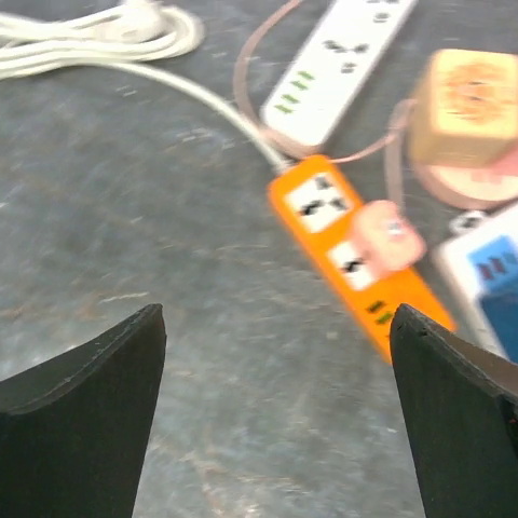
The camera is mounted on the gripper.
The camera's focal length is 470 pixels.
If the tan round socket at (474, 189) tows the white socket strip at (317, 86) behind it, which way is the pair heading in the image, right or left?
right
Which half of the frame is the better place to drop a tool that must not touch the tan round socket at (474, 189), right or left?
left
